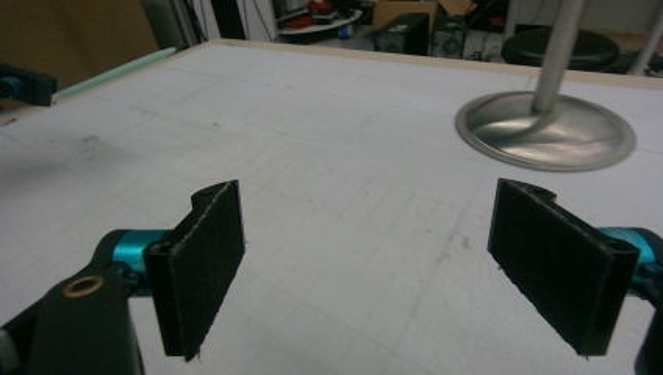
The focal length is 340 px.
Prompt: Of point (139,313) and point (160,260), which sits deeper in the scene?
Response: point (139,313)

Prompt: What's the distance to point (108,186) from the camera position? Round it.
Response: around 13 inches

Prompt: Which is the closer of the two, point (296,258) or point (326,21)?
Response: point (296,258)

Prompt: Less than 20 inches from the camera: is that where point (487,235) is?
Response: yes

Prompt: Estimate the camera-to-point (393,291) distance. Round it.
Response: around 8 inches

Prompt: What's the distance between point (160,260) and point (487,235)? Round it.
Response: around 8 inches

